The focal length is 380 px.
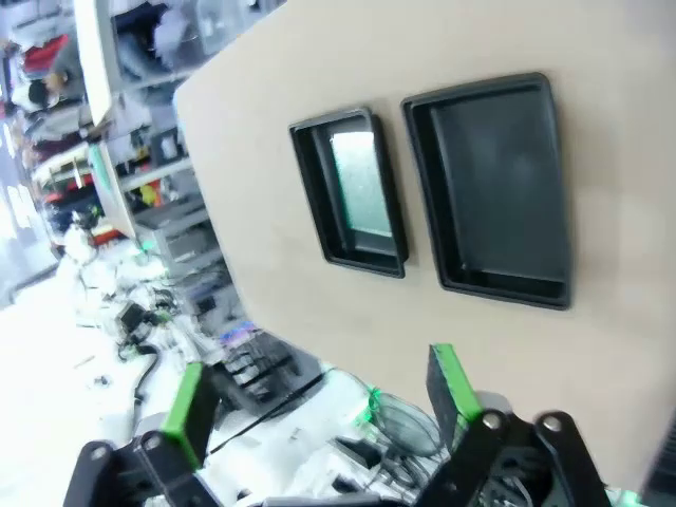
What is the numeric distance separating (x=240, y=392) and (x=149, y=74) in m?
2.554

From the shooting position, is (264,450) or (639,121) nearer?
(639,121)

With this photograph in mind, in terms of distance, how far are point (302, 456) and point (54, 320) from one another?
3.490 m

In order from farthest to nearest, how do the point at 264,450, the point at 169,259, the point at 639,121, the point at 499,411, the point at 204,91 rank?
1. the point at 169,259
2. the point at 264,450
3. the point at 204,91
4. the point at 639,121
5. the point at 499,411

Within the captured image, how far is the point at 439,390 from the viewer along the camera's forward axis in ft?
0.408

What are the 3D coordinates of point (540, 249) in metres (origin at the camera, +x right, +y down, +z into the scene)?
(0.176, -0.011, 0.303)

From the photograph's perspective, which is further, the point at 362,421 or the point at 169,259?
the point at 169,259

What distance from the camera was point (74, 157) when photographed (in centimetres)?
272.0

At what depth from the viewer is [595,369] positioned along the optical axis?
11.83 inches

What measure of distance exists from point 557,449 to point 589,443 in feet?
1.205

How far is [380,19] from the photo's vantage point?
1.038 ft

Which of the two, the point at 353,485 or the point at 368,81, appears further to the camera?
the point at 353,485

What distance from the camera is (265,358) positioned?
142.32 inches

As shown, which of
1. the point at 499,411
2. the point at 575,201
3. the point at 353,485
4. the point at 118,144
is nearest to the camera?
the point at 499,411

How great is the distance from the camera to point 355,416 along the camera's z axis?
3.008 feet

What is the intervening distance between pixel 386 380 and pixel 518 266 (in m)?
0.335

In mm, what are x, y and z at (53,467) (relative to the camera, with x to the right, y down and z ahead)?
(-3053, 2194, 2828)

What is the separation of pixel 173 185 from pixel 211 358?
6.746 feet

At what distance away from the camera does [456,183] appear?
34.2 centimetres

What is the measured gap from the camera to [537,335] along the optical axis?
34.3cm

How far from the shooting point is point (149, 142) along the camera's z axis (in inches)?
102.51

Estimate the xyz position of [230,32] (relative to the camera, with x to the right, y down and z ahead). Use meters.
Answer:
(-0.579, -1.228, 1.737)

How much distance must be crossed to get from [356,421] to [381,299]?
1.798ft
